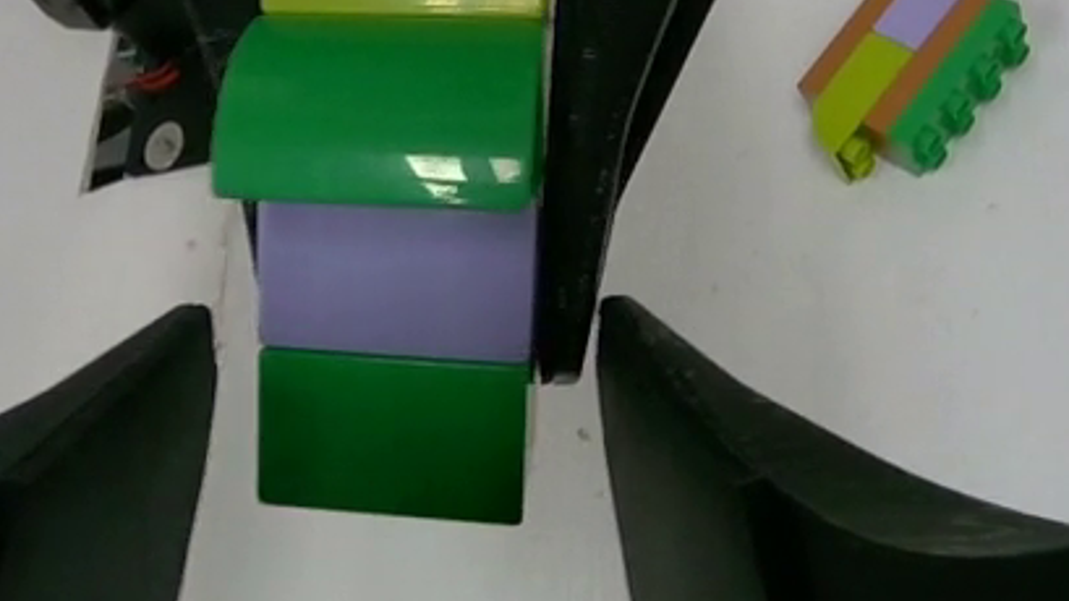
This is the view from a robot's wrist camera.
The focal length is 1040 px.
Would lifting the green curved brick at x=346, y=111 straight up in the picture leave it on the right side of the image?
No
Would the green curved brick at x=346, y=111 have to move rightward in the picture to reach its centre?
Yes
